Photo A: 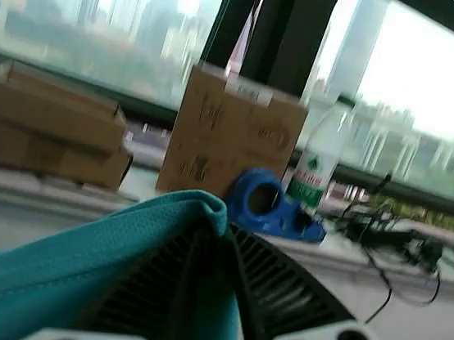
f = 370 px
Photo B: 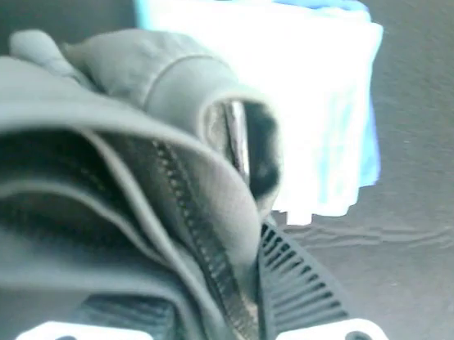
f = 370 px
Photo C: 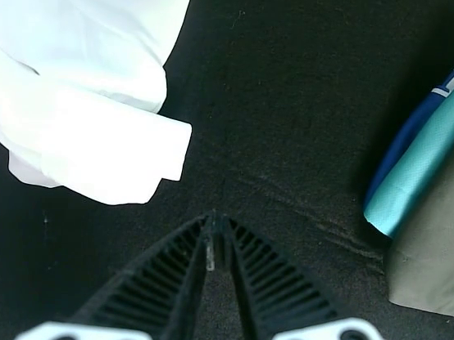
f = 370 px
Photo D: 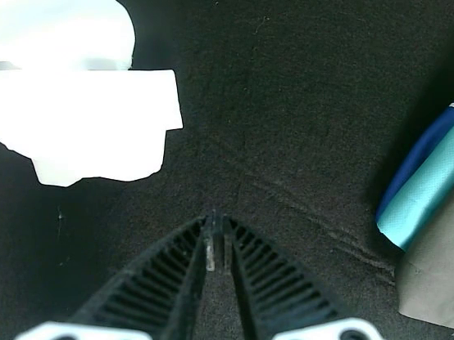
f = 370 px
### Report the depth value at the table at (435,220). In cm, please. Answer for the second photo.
Looks like 31.8 cm.

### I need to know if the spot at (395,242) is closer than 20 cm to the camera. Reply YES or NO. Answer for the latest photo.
NO

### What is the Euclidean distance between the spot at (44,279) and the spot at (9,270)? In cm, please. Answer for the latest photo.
Approximately 2.5 cm.

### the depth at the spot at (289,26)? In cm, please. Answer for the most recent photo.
I'd say 26.2 cm.

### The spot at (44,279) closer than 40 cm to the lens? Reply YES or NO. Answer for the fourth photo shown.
YES

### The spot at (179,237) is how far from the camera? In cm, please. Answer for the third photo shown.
11.7 cm from the camera.

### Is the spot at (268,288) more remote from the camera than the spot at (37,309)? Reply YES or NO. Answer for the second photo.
NO

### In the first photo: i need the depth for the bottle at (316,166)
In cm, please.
It's 61.4 cm away.

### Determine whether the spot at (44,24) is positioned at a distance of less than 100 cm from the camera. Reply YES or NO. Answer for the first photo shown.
YES

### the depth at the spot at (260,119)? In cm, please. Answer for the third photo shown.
Close to 26.9 cm.

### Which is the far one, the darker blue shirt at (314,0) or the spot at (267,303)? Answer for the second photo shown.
The darker blue shirt at (314,0).

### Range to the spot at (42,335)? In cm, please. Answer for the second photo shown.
I'd say 8.9 cm.

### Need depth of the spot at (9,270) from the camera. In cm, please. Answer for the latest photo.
27.0 cm from the camera.

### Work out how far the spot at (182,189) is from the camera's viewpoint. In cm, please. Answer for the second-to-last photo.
27.1 cm, roughly.

